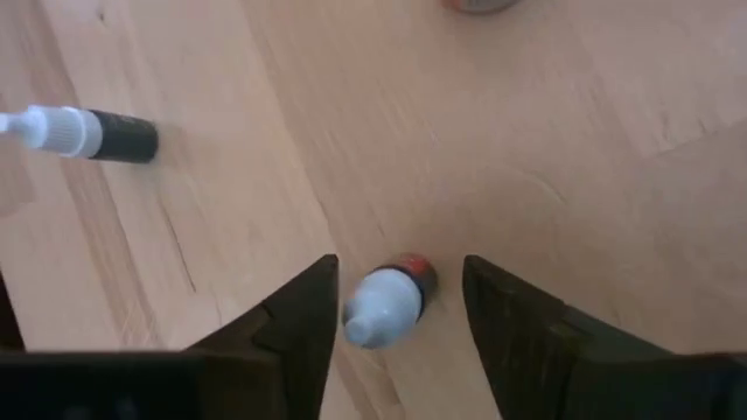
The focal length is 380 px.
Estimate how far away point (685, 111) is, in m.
0.100
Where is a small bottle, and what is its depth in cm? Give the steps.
Pixel: (78, 133)
Edges: (76, 156), (81, 110)
Size in the image = √((81 - 76)² + (156 - 110)²) = 46 px
True size ≈ 1.7 cm
Depth = focal length × true size / size in the image = 380 × 1.7 / 46 = 14.0 cm
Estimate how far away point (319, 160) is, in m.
0.138
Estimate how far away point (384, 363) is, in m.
0.133
